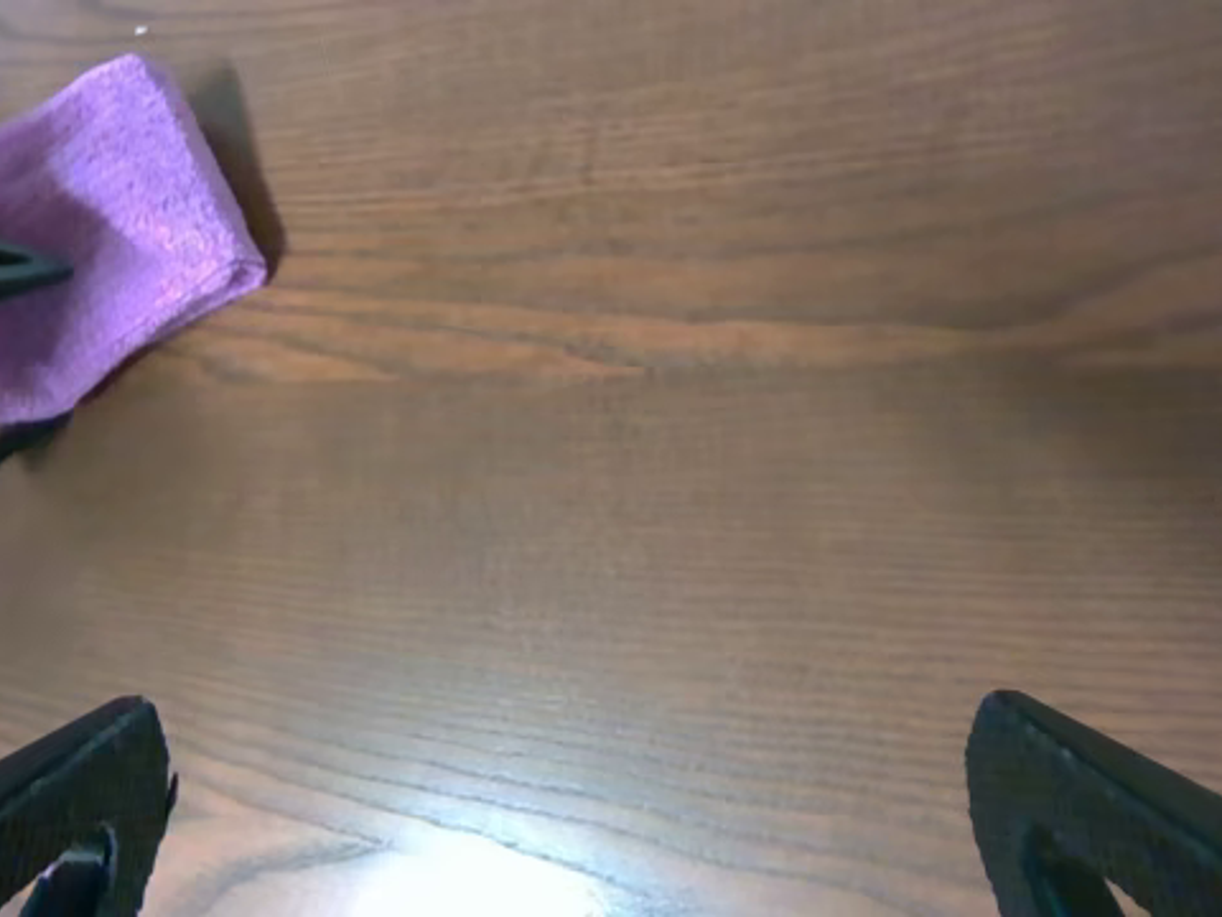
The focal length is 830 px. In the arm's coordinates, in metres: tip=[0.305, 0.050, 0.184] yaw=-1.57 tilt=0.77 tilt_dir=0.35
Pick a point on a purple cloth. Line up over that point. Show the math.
Purple cloth: pixel (90, 179)
Spot straight below the gripper: (743, 720)
Offset right in the image ~ -0.272 m
Offset up in the image ~ 0.231 m
Image right, in the arm's axes = (cos(yaw), sin(yaw)) = (cos(-1.57), sin(-1.57)) = (0.001, -1.000)
Image up, in the arm's axes = (-sin(yaw), cos(yaw)) = (1.000, 0.001)
Move = offset right * image right + offset up * image up = -0.272 * (0.001, -1.000) + 0.231 * (1.000, 0.001) = (0.231, 0.272) m
New position = tip + move = (0.305, 0.050) + (0.231, 0.272) = (0.536, 0.322) m
Distance to move = sqrt(0.231**2 + 0.272**2) = 0.357 m
Lined up already (within 0.02 m)? 0.357 >= 0.02, so no
